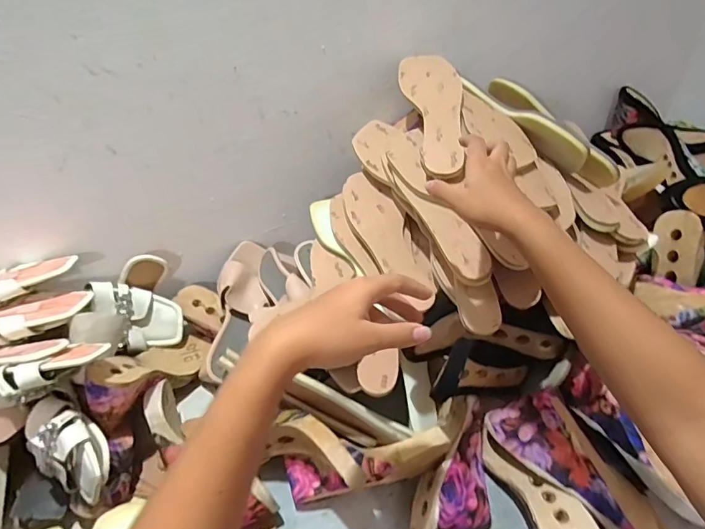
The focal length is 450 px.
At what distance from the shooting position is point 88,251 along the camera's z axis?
70.8 cm

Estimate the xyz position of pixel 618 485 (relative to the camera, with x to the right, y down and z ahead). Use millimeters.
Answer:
(310, 257, 495)

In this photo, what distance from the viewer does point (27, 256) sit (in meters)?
0.694

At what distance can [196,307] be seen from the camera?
76.9 centimetres

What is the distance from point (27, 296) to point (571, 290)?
0.678 metres

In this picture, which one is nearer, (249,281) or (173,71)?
(173,71)

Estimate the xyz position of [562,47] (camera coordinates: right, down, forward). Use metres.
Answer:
(0.482, -0.498, 0.988)

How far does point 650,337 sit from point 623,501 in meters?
0.294

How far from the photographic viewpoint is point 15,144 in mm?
601

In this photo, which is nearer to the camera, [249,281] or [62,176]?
[62,176]

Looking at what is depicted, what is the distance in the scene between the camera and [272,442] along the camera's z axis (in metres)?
0.578

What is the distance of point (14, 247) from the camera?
687 millimetres

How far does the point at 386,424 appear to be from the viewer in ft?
1.885

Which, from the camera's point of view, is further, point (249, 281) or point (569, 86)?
point (569, 86)

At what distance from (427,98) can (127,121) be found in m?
0.401

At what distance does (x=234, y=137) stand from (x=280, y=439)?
43.4 cm

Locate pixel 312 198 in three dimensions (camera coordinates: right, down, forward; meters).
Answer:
(-0.069, -0.116, 0.803)

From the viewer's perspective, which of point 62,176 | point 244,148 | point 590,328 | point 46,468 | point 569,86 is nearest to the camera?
point 590,328

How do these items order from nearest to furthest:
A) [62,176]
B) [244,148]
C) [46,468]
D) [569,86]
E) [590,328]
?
[590,328], [46,468], [62,176], [244,148], [569,86]

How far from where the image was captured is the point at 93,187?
0.659 metres

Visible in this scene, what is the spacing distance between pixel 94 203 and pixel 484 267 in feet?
1.805

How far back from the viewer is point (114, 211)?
693 millimetres

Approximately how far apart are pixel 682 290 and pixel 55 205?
0.847m
